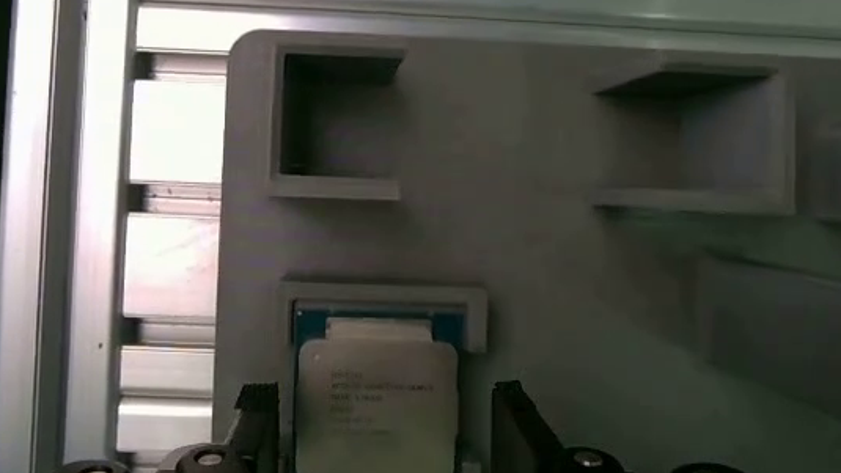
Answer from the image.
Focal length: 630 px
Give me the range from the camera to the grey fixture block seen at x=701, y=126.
173 millimetres
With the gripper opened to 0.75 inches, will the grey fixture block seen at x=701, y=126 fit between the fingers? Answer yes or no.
no
